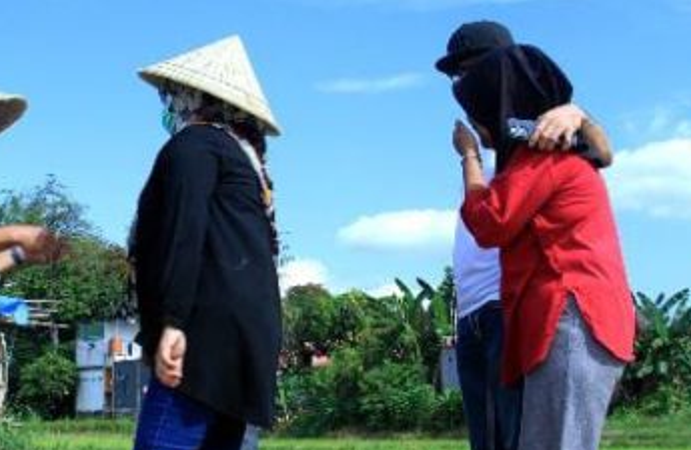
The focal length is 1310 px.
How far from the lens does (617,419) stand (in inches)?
972

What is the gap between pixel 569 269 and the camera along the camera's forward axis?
12.0 ft

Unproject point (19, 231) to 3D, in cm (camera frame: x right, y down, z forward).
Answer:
(-102, 2, 406)

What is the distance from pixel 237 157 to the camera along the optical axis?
4.01 metres

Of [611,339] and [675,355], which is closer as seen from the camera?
[611,339]

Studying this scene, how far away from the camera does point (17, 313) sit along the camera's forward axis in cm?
1649

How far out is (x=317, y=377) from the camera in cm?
2855

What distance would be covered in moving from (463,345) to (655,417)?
20799 mm

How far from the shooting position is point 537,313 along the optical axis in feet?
12.0

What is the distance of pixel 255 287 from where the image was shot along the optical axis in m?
3.93

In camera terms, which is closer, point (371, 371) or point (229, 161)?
point (229, 161)

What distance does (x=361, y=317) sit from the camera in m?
31.0

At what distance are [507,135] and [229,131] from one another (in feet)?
2.89

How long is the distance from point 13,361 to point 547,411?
37.1 meters

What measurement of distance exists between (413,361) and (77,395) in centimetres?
1500

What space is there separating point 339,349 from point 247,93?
82.6ft

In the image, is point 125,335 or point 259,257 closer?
point 259,257

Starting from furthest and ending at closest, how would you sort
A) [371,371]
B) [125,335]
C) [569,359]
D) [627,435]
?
1. [125,335]
2. [371,371]
3. [627,435]
4. [569,359]

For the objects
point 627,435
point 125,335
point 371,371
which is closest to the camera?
point 627,435

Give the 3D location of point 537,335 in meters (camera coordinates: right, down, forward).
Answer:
(0.52, 0.30, 3.64)

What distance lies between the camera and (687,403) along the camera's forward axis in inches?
983

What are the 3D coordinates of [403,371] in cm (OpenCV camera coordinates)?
(118, 299, 2692)

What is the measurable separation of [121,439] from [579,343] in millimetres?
22518
